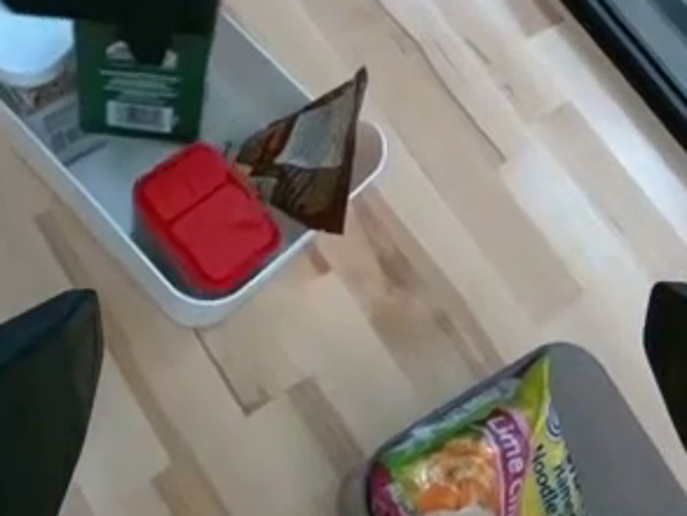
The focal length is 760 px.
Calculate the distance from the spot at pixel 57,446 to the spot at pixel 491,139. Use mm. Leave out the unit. 445
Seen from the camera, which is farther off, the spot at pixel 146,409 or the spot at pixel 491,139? spot at pixel 491,139
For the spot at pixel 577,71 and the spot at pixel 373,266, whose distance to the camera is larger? spot at pixel 577,71
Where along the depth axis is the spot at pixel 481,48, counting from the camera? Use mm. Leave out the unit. 529
